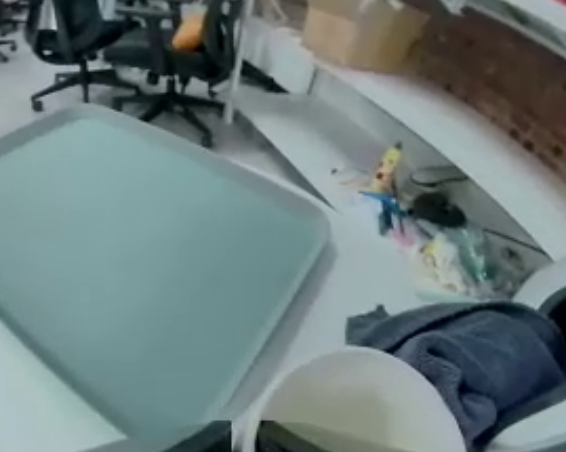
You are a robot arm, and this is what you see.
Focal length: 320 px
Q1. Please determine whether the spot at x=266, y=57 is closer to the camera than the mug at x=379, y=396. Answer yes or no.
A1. no

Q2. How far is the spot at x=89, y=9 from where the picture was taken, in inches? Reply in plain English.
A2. Seen from the camera, the spot at x=89, y=9 lies at a depth of 46.6 in.

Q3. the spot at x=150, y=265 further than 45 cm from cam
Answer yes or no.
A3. no

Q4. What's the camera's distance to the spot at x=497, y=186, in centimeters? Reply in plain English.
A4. In this image, the depth of the spot at x=497, y=186 is roughly 76.9 cm.

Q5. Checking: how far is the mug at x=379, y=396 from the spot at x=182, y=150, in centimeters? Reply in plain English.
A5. Straight-line distance, the mug at x=379, y=396 to the spot at x=182, y=150: 29.1 cm.

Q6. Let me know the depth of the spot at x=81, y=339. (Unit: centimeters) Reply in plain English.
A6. In camera coordinates, the spot at x=81, y=339 has a depth of 16.1 cm.

